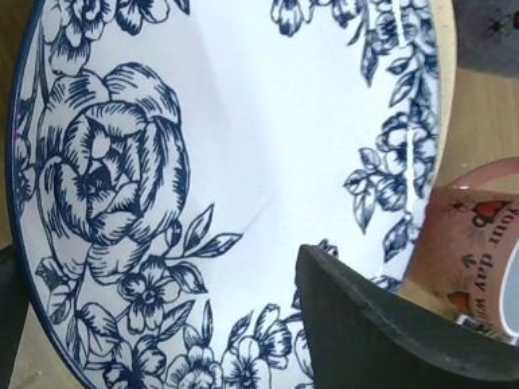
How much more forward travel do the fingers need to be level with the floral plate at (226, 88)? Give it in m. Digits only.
0.072
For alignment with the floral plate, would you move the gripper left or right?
right
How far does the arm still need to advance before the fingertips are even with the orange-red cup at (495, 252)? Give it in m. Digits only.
0.053
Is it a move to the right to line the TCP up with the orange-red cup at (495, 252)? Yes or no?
yes
